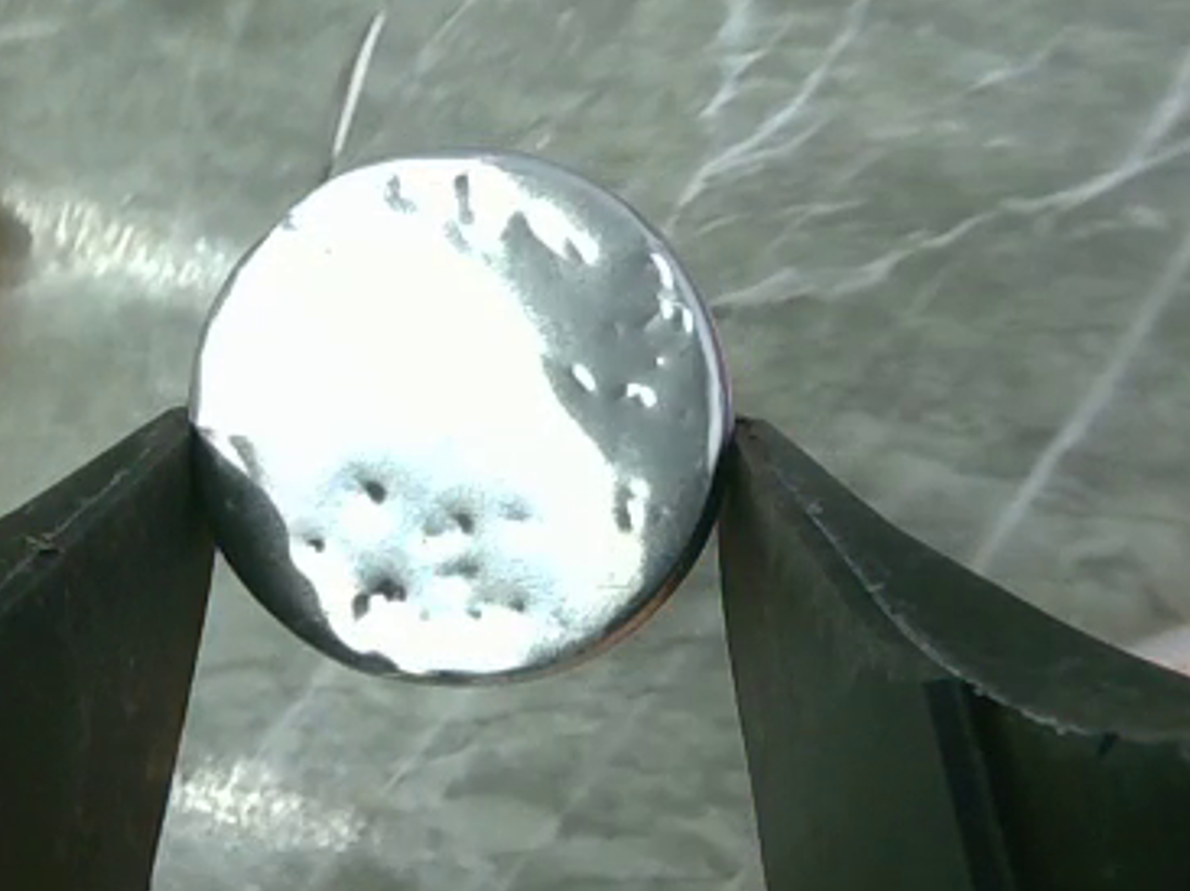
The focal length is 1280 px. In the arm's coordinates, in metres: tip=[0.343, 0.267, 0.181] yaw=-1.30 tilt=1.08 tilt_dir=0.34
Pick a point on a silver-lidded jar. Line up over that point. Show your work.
Silver-lidded jar: pixel (460, 404)
Going straight down, the gripper lands at: (463, 445)
Error right in the picture ~ 0.002 m
Error up in the picture ~ 0.004 m
Picture right, in the arm's axes = (cos(yaw), sin(yaw)) = (cos(-1.30), sin(-1.30)) = (0.267, -0.964)
Picture up, in the arm's axes = (-sin(yaw), cos(yaw)) = (0.964, 0.267)
Move = error right * picture right + error up * picture up = 0.002 * (0.267, -0.964) + 0.004 * (0.964, 0.267) = (0.004, -0.001) m
Target = tip + move = (0.343, 0.267) + (0.004, -0.001) = (0.347, 0.266) m
Length of the move = sqrt(0.004**2 + (-0.001)**2) = 0.004 m
Lined up before moving (within 0.02 m)? 0.004 < 0.02, so yes
